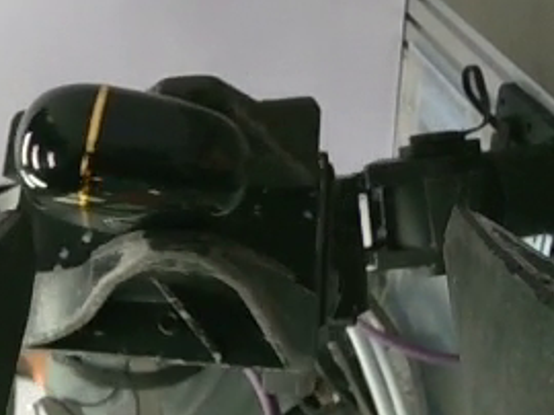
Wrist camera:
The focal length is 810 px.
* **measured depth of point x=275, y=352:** 221 mm
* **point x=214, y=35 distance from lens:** 767 mm
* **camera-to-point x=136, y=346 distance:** 229 mm
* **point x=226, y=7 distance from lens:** 752 mm
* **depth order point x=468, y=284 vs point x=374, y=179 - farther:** point x=374, y=179
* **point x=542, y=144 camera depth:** 553 mm
